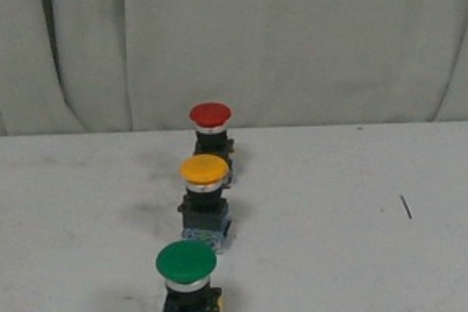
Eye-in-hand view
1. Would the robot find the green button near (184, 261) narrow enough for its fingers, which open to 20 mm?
no
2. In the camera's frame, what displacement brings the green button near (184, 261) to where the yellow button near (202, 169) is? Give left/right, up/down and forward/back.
right: 8 mm, up: 56 mm, forward: 99 mm
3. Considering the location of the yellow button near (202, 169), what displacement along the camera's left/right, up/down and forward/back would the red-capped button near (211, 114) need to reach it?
left: 5 mm, down: 50 mm, back: 80 mm
